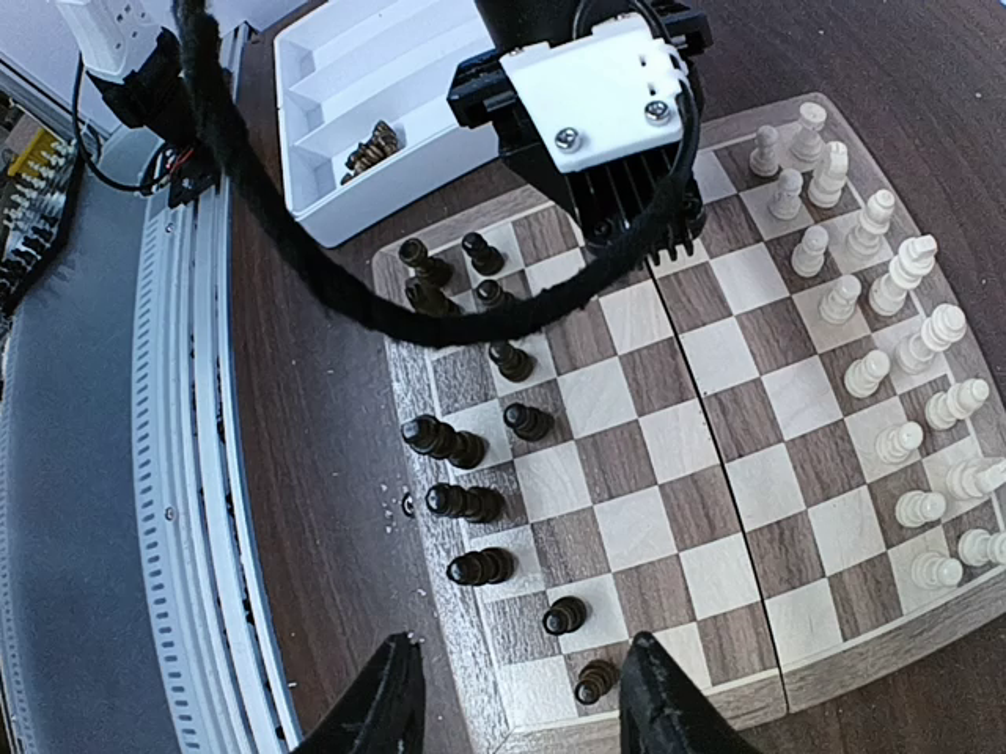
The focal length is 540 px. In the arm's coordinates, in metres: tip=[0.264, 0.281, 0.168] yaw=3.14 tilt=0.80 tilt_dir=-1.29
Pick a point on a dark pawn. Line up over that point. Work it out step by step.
Dark pawn: at (596, 680)
Spot straight below the gripper: (606, 601)
Offset right in the image ≈ -0.003 m
Offset up in the image ≈ -0.032 m
Image right, in the arm's axes = (cos(yaw), sin(yaw)) = (cos(3.14), sin(3.14)) = (-1.000, 0.002)
Image up, in the arm's axes = (-sin(yaw), cos(yaw)) = (-0.002, -1.000)
Move = offset right × image right + offset up × image up = -0.003 × (-1.000, 0.002) + (-0.032) × (-0.002, -1.000) = (0.003, 0.032) m
Target = tip + move = (0.264, 0.281) + (0.003, 0.032) = (0.267, 0.313) m
Length of the move = √(0.003² + 0.032²) = 0.032 m
Lined up to begin with (within 0.02 m)? 0.032 ≥ 0.02, so no
